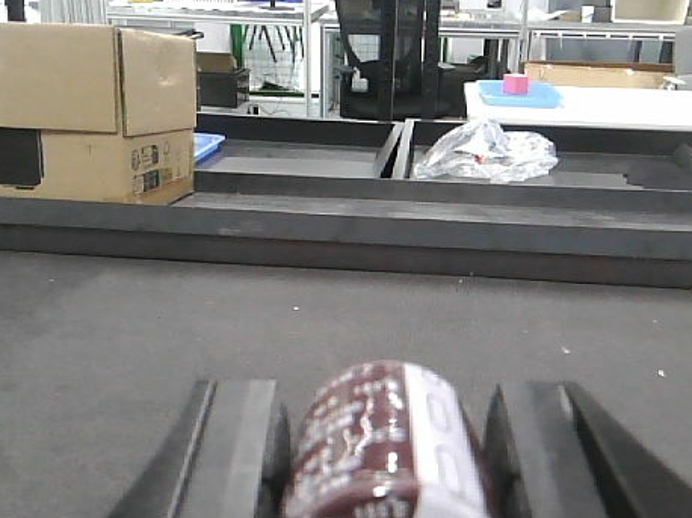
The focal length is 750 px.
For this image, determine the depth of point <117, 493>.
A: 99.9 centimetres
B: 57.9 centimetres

B

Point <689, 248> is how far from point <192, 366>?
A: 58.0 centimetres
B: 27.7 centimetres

A

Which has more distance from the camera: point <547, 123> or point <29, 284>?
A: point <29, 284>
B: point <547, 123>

B

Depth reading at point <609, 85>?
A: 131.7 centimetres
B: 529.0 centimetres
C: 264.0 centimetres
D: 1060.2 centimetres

C

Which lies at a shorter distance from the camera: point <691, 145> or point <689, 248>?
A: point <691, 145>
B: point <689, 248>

B

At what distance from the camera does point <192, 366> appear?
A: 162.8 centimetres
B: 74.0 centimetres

B

